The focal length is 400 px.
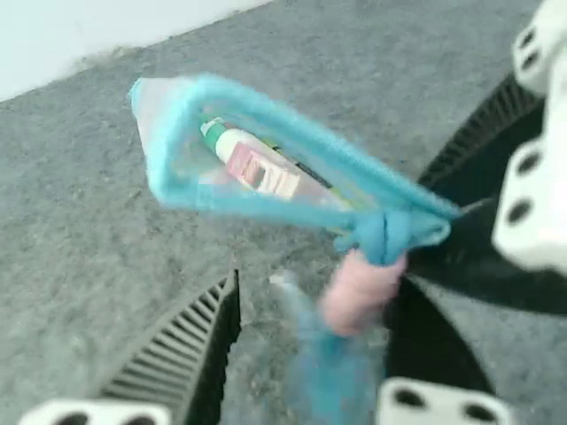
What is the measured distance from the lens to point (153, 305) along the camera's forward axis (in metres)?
0.232

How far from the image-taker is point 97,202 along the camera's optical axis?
288 mm

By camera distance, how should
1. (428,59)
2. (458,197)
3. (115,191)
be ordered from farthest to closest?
(428,59)
(115,191)
(458,197)

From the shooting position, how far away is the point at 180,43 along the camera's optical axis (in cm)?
41.4

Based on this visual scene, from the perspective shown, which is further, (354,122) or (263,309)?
(354,122)

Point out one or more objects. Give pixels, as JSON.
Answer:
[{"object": "stationery", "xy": [252, 163]}, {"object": "pink pull tag", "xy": [359, 297]}]

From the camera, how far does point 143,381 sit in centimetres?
8.0

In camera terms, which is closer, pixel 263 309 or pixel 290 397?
pixel 290 397

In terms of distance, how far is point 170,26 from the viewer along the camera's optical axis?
43.4 centimetres

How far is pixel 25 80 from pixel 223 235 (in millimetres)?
300

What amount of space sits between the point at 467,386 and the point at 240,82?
325mm

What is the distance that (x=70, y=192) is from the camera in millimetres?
297

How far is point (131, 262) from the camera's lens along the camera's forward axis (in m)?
0.252

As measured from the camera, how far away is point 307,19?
0.409m

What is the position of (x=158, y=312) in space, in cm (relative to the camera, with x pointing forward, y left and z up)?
(22.9, 7.1, -5.6)

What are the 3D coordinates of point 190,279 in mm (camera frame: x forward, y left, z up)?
(239, 54, -39)

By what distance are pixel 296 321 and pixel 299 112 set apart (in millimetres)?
174

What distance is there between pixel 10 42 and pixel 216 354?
0.428 metres
